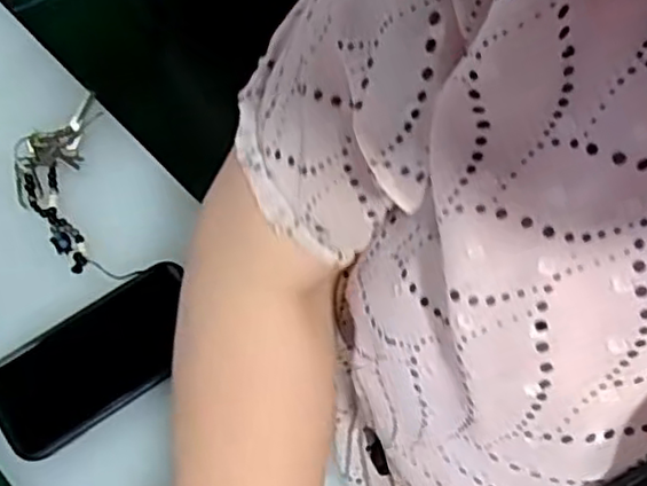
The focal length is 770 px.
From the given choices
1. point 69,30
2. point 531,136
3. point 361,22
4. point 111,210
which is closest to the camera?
point 531,136

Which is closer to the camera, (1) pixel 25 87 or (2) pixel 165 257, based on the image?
(2) pixel 165 257

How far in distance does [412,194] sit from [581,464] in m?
0.102

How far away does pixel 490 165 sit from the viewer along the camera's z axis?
0.713 ft

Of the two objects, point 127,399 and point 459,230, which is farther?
point 127,399

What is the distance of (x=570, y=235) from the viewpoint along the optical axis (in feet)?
0.692

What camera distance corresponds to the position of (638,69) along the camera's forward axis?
187 millimetres

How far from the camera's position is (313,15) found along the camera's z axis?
25.8cm

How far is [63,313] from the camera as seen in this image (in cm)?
58.8

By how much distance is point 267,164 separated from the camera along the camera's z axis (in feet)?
0.937

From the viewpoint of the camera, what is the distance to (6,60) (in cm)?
68.9

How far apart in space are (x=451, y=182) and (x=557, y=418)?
7.9 centimetres

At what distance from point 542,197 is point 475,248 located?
2.3 centimetres

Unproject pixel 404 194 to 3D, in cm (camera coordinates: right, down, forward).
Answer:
(2.4, -1.5, 23.0)

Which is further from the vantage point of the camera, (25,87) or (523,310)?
(25,87)

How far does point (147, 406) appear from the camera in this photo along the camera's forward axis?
0.565 metres

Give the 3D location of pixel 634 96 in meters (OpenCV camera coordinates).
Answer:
(0.077, -0.036, 0.188)

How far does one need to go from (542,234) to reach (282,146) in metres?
0.105

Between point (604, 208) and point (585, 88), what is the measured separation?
32mm

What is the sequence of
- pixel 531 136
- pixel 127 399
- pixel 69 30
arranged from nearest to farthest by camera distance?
1. pixel 531 136
2. pixel 127 399
3. pixel 69 30

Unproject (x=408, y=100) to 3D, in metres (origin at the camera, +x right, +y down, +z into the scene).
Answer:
(0.025, -0.041, 0.221)

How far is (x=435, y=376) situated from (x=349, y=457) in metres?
0.197

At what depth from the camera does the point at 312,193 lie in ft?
0.903
